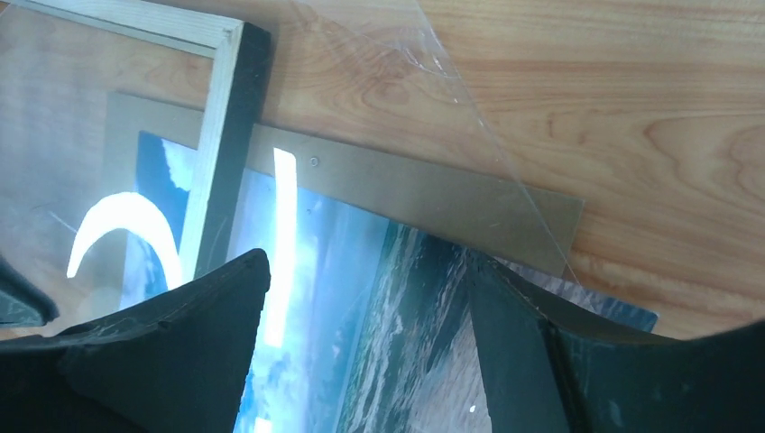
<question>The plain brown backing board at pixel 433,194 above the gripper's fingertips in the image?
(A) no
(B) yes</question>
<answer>B</answer>
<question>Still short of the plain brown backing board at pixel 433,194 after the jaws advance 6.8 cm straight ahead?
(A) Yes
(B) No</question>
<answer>B</answer>
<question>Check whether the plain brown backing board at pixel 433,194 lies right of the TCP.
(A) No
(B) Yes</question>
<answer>B</answer>
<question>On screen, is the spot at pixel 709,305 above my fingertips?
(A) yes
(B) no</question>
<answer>B</answer>
